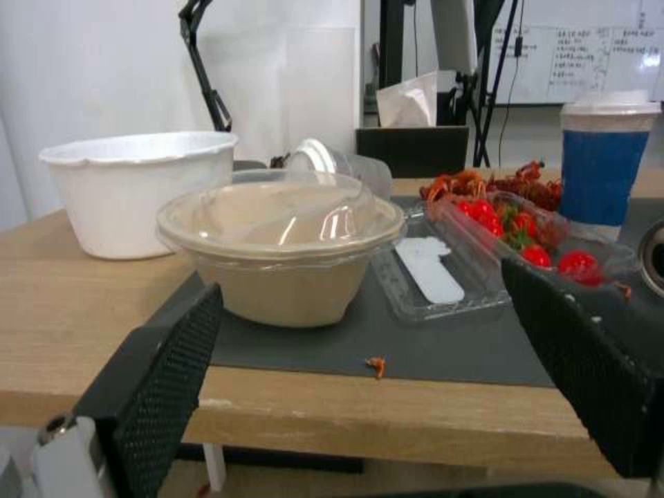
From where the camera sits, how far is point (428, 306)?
0.839 ft

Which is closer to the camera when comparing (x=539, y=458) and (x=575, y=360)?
(x=575, y=360)

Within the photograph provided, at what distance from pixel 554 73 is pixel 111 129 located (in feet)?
8.490

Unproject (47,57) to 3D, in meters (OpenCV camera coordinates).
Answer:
(-0.685, -0.353, 0.809)

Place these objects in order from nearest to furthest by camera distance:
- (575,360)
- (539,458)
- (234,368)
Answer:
(575,360) → (539,458) → (234,368)

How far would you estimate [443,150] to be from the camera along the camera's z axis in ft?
2.228

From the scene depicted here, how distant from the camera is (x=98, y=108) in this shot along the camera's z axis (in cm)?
83.3

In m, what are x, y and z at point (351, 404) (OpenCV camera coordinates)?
(0.012, 0.068, 0.200)

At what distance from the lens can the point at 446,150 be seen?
679mm

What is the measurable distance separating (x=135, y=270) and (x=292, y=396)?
0.257 meters

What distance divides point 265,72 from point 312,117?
0.143 meters

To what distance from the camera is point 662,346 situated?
0.068 metres

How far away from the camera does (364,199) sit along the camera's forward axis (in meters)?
0.268

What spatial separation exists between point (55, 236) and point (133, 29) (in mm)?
492

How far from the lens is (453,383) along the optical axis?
211mm

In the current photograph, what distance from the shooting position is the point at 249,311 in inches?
10.06

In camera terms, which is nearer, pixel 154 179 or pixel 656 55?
pixel 154 179

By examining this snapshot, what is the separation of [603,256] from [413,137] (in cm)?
42.7

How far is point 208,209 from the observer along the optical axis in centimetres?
31.1

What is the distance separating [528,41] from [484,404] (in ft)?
8.535

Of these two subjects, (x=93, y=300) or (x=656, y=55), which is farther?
(x=656, y=55)

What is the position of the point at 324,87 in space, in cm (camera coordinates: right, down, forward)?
(-1.2, -26.8, 73.5)

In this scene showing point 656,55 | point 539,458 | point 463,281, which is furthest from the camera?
point 656,55
